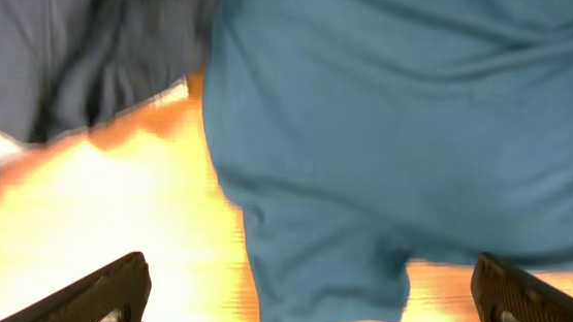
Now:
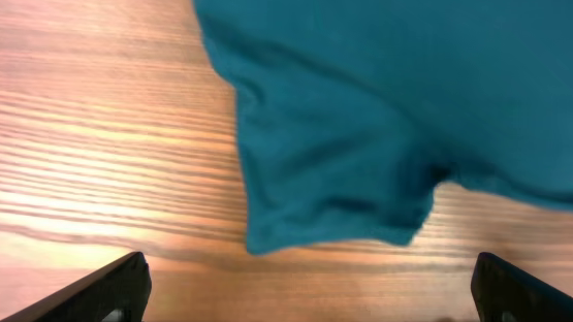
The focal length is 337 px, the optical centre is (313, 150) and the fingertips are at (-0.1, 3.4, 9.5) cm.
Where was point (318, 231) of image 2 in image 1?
[319, 319]
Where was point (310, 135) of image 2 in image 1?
[301, 240]
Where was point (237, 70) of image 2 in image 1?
[243, 199]
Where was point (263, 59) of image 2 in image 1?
[260, 189]
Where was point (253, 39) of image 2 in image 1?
[253, 176]
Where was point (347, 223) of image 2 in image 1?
[342, 308]
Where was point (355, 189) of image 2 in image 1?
[343, 278]
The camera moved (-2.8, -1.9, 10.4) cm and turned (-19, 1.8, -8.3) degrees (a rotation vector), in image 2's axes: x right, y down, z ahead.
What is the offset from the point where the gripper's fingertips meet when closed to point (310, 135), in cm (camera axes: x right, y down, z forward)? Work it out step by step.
Same point in image 1: (301, 240)
Lens distortion: small
Corrected for the turn = (301, 240) rotated by (19, -1.8, 8.3) degrees = (286, 123)
Disparity in x = 286 − 310 = -24 px
Pixels from centre = 286 − 313 = -27 px
Depth = (focal length × move right − pixels from centre × move ahead) / disparity = (337 × (-2.8) − (-27) × 10.4) / (-24) = (-943.6 − (-280.8)) / (-24) = -662.8 / (-24) = 27.6 cm
Right of the camera = (x − centre x) × depth / focal length = (310 − 313) × 27.6 / 337 = -0.2 cm
Down from the camera = (y − centre y) × depth / focal length = (135 − 150) × 27.6 / 337 = -1.2 cm
From the fingertips = (right, down, depth) − fingertips = (-0.2, -1.2, 27.6) − (-0.1, 3.4, 9.5) = (-0.1, -4.6, 18.1) cm
Would closing now pinch that exact spot? no
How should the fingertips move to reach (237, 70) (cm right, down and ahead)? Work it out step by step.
Same point in image 1: (243, 199)
Lens distortion: small
Corrected for the turn = (243, 199) rotated by (19, -1.8, 8.3) degrees = (233, 75)
Disparity in y = 75 − 70 = 5 px, too small to triangulate
Depth ≈ 24.8 cm
Right of the camera = (x − centre x) × depth / focal length = (237 − 313) × 24.8 / 337 = -5.6 cm
Down from the camera = (y − centre y) × depth / focal length = (70 − 150) × 24.8 / 337 = -5.9 cm
From the fingertips = (right, down, depth) − fingertips = (-5.6, -5.9, 24.8) − (-0.1, 3.4, 9.5) = (-5.5, -9.3, 15.3) cm
Would closing now pinch that exact spot? no
